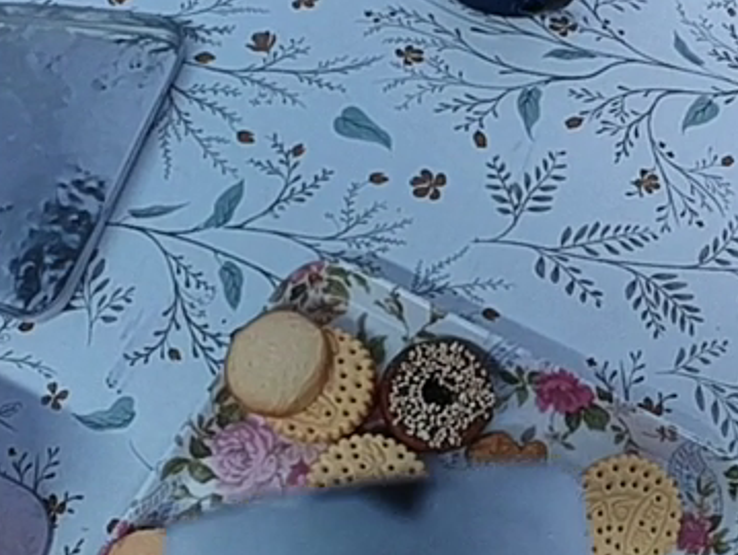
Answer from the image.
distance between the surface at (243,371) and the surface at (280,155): 11.6 cm.
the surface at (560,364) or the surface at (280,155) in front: The surface at (560,364).
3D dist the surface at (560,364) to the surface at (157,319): 17.3 cm.
